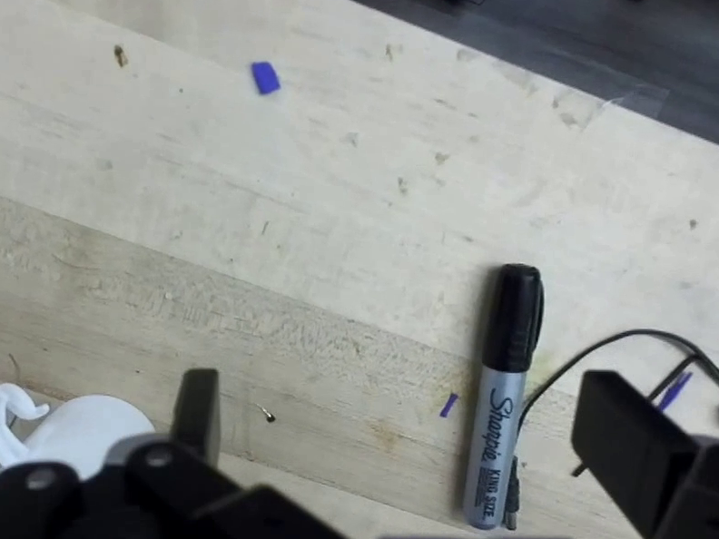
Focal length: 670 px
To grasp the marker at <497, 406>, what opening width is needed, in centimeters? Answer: To grasp the marker at <497, 406>, the gripper must open about 2.1 centimeters.
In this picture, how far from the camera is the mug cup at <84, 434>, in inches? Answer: Along the camera's viewing axis, the mug cup at <84, 434> is 11.8 inches out.
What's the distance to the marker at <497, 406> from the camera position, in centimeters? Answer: The distance between the lens and the marker at <497, 406> is 32.7 centimeters.
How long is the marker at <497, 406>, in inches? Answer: Based on the photo, the length of the marker at <497, 406> is estimated at 5.5 inches.
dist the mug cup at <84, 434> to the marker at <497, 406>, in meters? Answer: Straight-line distance, the mug cup at <84, 434> to the marker at <497, 406>: 0.198 meters.
